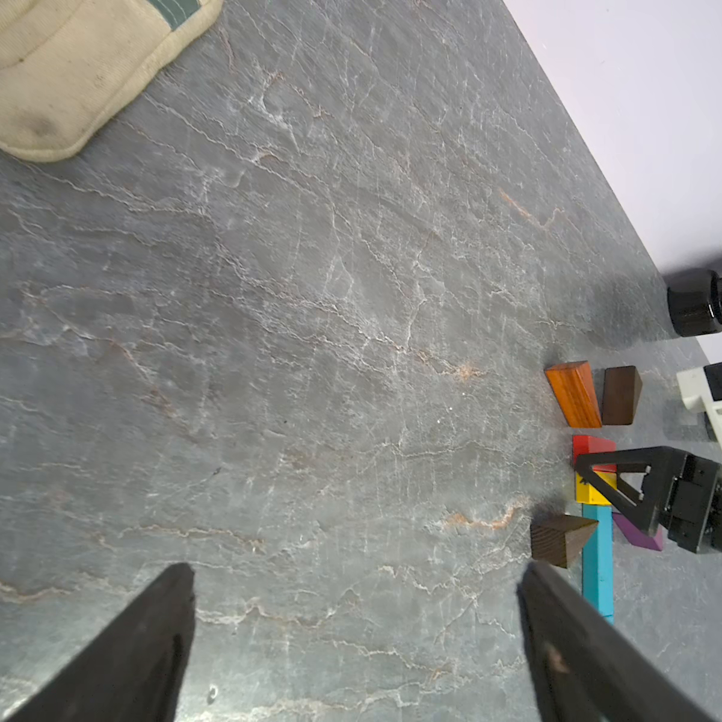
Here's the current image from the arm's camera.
Q1. Looking down from my wrist, is the yellow brick off to my left?
a. No b. Yes
A1. a. No

Q2. how much further does the gripper need to advance to be level with the yellow brick
a. 193.9 cm b. 22.0 cm c. 93.9 cm d. 45.5 cm
A2. b. 22.0 cm

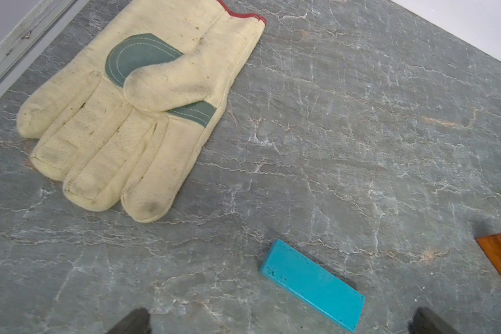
Q3. Looking down from my wrist, is the teal bar at x=289, y=269 off to my left?
a. Yes b. No
A3. b. No

Q4. how much further does the gripper need to advance to be level with the teal bar at x=289, y=269
a. 4.6 cm b. 10.1 cm c. 6.8 cm d. 3.1 cm
A4. b. 10.1 cm

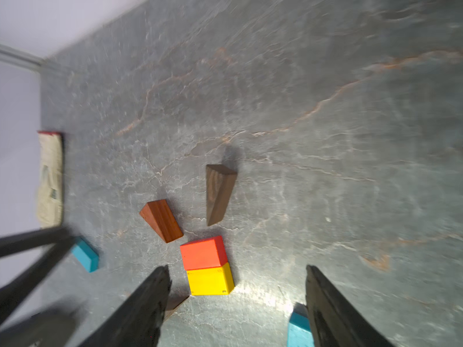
Q5. Looking down from my wrist, is the yellow brick off to my left?
a. No b. Yes
A5. b. Yes

Q6. how much further does the gripper need to advance to be level with the yellow brick
a. 8.5 cm b. 15.5 cm
A6. a. 8.5 cm

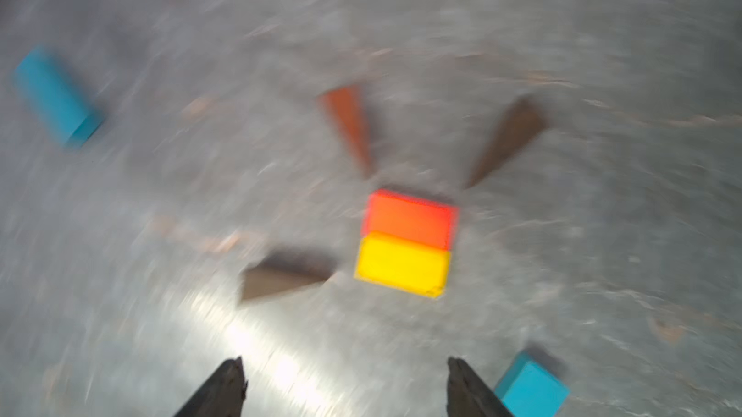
Q7. Looking down from my wrist, is the yellow brick off to my left?
a. No b. Yes
A7. a. No

Q8. how much further does the gripper need to advance to be level with the yellow brick
a. 11.4 cm b. 24.3 cm
A8. a. 11.4 cm

